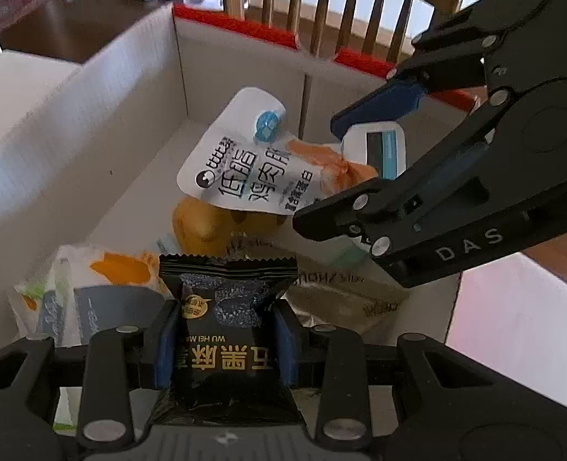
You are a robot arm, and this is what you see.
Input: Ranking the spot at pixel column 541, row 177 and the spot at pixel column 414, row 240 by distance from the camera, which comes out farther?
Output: the spot at pixel column 414, row 240
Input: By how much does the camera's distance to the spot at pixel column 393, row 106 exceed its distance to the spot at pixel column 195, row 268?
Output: 5 centimetres
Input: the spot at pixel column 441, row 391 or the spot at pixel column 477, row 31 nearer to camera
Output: the spot at pixel column 441, row 391
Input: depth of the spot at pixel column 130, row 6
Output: 176 centimetres
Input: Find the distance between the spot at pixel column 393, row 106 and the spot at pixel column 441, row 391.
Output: 14 centimetres
